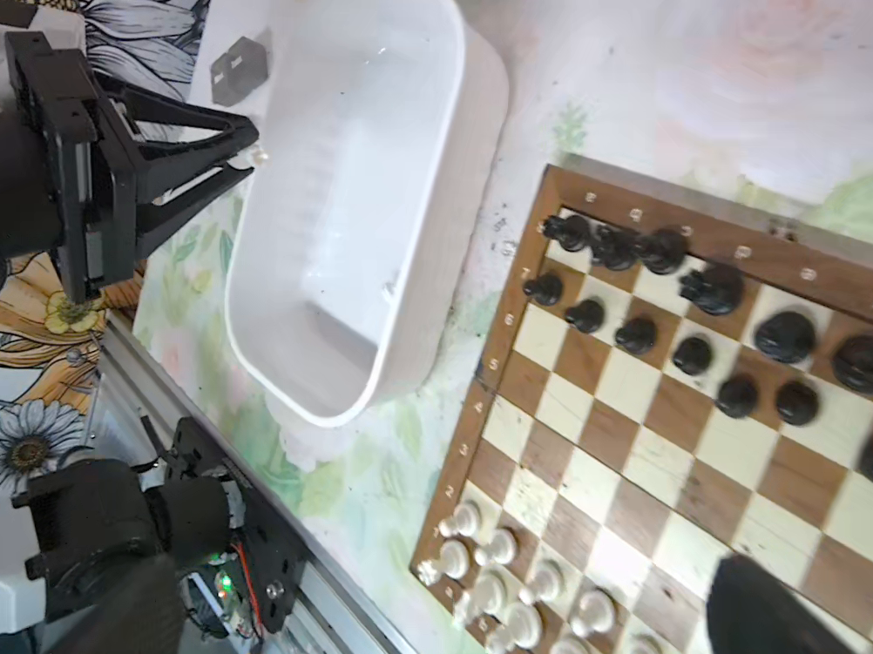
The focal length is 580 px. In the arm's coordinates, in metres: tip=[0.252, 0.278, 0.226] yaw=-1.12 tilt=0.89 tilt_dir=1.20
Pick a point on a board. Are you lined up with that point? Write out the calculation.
Board: at (711, 488)
Where the gripper would land if lowered vertically: (742, 434)
Offset right in the image ≈ -0.014 m
Offset up in the image ≈ -0.022 m
Image right, in the arm's axes = (cos(yaw), sin(yaw)) = (cos(-1.12), sin(-1.12)) = (0.436, -0.900)
Image up, in the arm's axes = (-sin(yaw), cos(yaw)) = (0.900, 0.436)
Move = offset right × image right + offset up × image up = -0.014 × (0.436, -0.900) + (-0.022) × (0.900, 0.436) = (-0.026, 0.003) m
Goal = tip + move = (0.252, 0.278) + (-0.026, 0.003) = (0.226, 0.281) m
Distance to move = √((-0.026)² + 0.003²) = 0.026 m
Lined up (within 0.02 m)? 0.026 ≥ 0.02, so no
